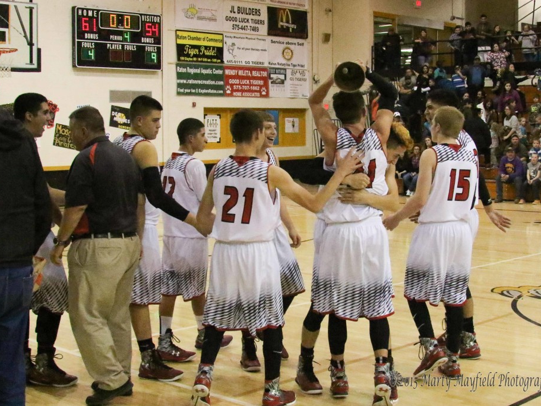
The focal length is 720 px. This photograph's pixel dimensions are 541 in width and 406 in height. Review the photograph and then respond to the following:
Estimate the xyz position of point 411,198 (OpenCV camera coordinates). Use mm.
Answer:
(1014, -34, 5207)

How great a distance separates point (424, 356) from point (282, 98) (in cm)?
1888

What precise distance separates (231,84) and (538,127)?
8.84m

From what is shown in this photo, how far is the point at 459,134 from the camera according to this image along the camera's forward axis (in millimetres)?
5342

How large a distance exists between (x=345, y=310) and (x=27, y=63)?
14687 mm

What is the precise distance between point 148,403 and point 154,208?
1.61m

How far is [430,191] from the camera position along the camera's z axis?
17.0 ft

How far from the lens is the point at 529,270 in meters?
9.37

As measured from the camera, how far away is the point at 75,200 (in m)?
4.37

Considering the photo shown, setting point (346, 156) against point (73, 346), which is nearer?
point (346, 156)

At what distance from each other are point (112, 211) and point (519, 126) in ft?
56.2

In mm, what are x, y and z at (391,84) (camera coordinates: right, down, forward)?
(760, -746, 4575)

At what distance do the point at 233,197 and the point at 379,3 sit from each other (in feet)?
73.2

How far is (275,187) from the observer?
4.43 metres

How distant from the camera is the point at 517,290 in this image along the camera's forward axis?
321 inches

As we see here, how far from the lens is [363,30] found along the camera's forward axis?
2471 cm

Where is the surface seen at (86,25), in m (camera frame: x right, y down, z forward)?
(-4.59, -4.44, 18.01)

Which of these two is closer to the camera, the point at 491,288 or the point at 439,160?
the point at 439,160

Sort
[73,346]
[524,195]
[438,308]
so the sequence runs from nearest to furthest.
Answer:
[73,346] → [438,308] → [524,195]

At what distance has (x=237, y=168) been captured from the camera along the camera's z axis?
172 inches

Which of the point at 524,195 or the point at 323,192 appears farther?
the point at 524,195

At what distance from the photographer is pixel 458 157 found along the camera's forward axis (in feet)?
16.9

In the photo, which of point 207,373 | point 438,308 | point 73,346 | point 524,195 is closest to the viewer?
point 207,373
